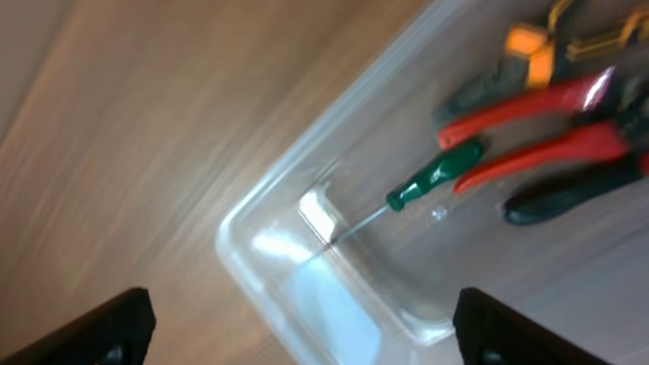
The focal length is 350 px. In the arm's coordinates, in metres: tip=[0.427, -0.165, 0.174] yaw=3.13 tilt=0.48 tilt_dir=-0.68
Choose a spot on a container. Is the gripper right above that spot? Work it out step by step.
Container: at (355, 304)
Going straight down, the gripper lands at: (396, 193)
Gap right in the image ~ -0.031 m
Gap up in the image ~ -0.100 m
Image right, in the arm's axes = (cos(yaw), sin(yaw)) = (cos(3.13), sin(3.13)) = (-1.000, 0.012)
Image up, in the arm's axes = (-sin(yaw), cos(yaw)) = (-0.012, -1.000)
Move = gap right * image right + gap up * image up = -0.031 * (-1.000, 0.012) + (-0.100) * (-0.012, -1.000) = (0.032, 0.100) m
Goal = tip + move = (0.427, -0.165) + (0.032, 0.100) = (0.459, -0.065) m
Length of the move = sqrt(0.032**2 + 0.100**2) = 0.105 m
Lined up (within 0.02 m)? 0.105 >= 0.02, so no
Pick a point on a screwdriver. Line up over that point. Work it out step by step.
Screwdriver: at (457, 158)
Going straight down, the gripper lands at: (396, 193)
Gap right in the image ~ 0.039 m
Gap up in the image ~ 0.026 m
Image right, in the arm's axes = (cos(yaw), sin(yaw)) = (cos(3.13), sin(3.13)) = (-1.000, 0.012)
Image up, in the arm's axes = (-sin(yaw), cos(yaw)) = (-0.012, -1.000)
Move = gap right * image right + gap up * image up = 0.039 * (-1.000, 0.012) + 0.026 * (-0.012, -1.000) = (-0.039, -0.026) m
Goal = tip + move = (0.427, -0.165) + (-0.039, -0.026) = (0.388, -0.191) m
Length of the move = sqrt((-0.039)**2 + (-0.026)**2) = 0.047 m
Lined up to begin with (within 0.02 m)? 0.047 >= 0.02, so no
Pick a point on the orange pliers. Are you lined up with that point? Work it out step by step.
Orange pliers: at (592, 142)
Going straight down, the gripper lands at: (396, 193)
Gap right in the image ~ 0.110 m
Gap up in the image ~ 0.039 m
Image right, in the arm's axes = (cos(yaw), sin(yaw)) = (cos(3.13), sin(3.13)) = (-1.000, 0.012)
Image up, in the arm's axes = (-sin(yaw), cos(yaw)) = (-0.012, -1.000)
Move = gap right * image right + gap up * image up = 0.110 * (-1.000, 0.012) + 0.039 * (-0.012, -1.000) = (-0.110, -0.038) m
Goal = tip + move = (0.427, -0.165) + (-0.110, -0.038) = (0.317, -0.203) m
Length of the move = sqrt((-0.110)**2 + (-0.038)**2) = 0.116 m
Lined up (within 0.02 m)? 0.116 >= 0.02, so no
